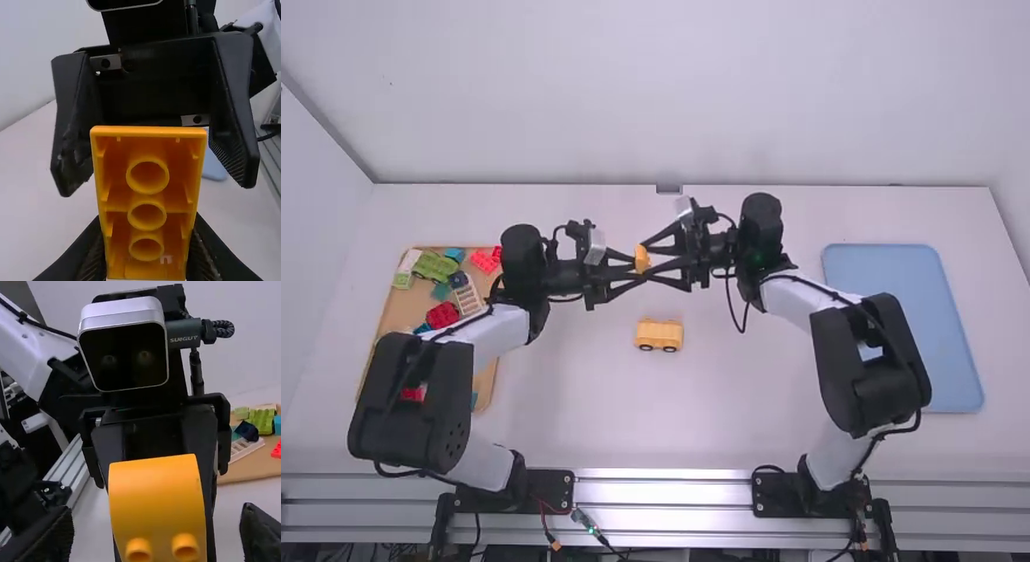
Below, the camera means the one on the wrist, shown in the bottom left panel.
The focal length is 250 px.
Is the board at pixel x=256, y=469 less than 29 centimetres from the gripper's fingertips? Answer yes or no.

No

What is the distance between the camera and the block at pixel x=156, y=494? Roughly is fine. Say it as you would aloud.

Eight centimetres

As seen by the hand camera, should the hand move up or down to line up on the block at pixel x=156, y=494?

Up

